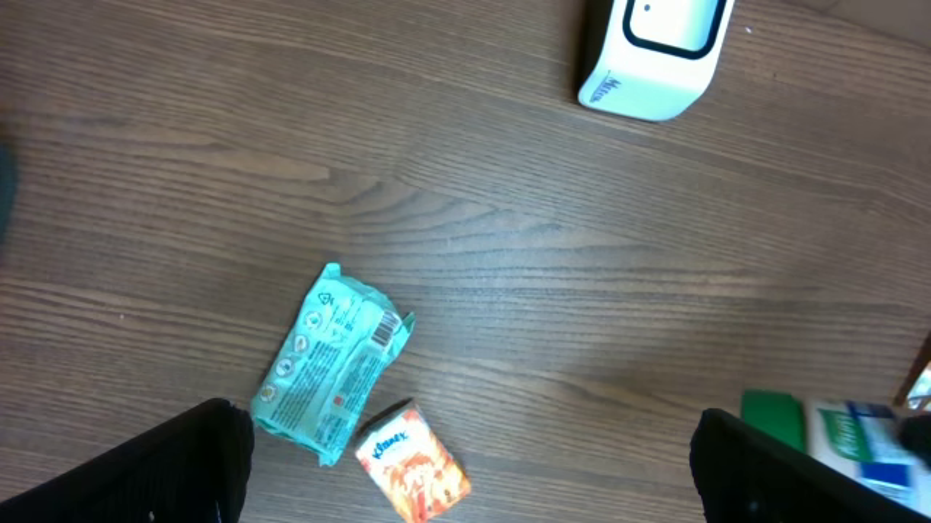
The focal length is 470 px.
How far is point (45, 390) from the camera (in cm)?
31.7
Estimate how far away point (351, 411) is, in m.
0.325
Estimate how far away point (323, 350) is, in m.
0.328
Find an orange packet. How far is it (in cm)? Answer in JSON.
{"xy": [409, 464], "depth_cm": 32.7}
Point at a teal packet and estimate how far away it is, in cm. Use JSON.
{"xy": [351, 333], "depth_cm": 33.4}
